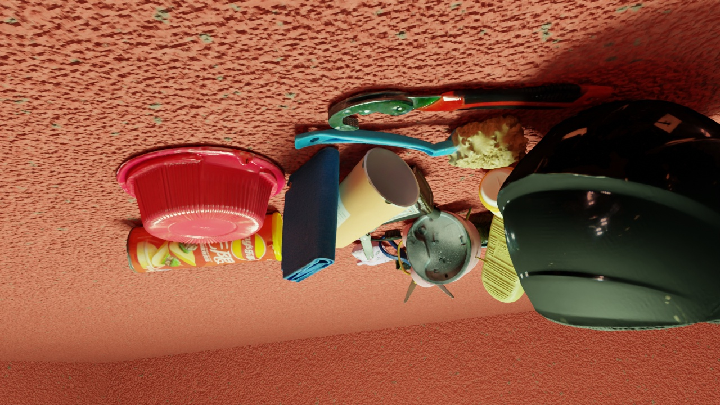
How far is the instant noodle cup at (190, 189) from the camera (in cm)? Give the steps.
Opposite edges: (116, 179), (285, 179)
Real span parallel to the image plane ~ 20.0 cm
Span in pixels = 285 - 116 = 169 px
Focal length ~ 520 px
Distance = focal length * real span / span in pixels = 520 * 20.0 / 169 = 61.5 cm
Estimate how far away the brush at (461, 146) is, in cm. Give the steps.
Opposite edges: (296, 149), (523, 131)
Real span parallel to the image plane ~ 23.9 cm
Span in pixels = sqrt((523 - 296)**2 + (149 - 131)**2) = 228 px
Distance = focal length * real span / span in pixels = 520 * 23.9 / 228 = 54.5 cm
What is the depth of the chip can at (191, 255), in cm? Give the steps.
Opposite edges: (126, 249), (282, 235)
Real span parallel to the image plane ~ 22.8 cm
Span in pixels = sqrt((282 - 126)**2 + (249 - 235)**2) = 157 px
Distance = focal length * real span / span in pixels = 520 * 22.8 / 157 = 75.5 cm
